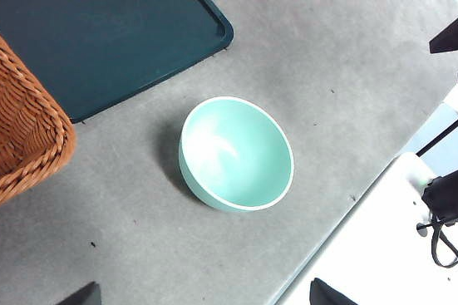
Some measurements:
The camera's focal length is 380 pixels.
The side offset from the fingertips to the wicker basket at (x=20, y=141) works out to 15.8 centimetres to the left.
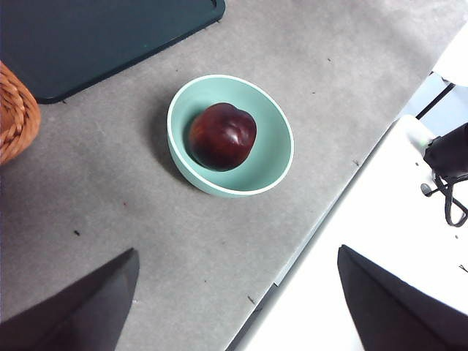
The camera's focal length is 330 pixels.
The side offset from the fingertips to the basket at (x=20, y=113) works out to 14.8 centimetres to the left.
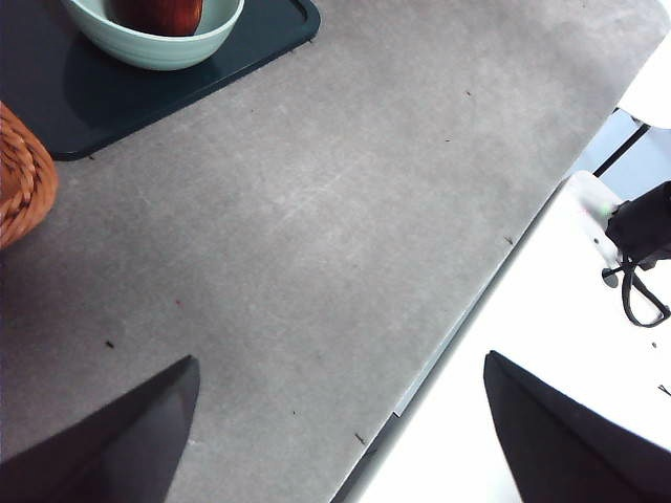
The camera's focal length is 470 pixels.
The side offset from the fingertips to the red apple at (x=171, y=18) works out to 11.6 centimetres to the left.
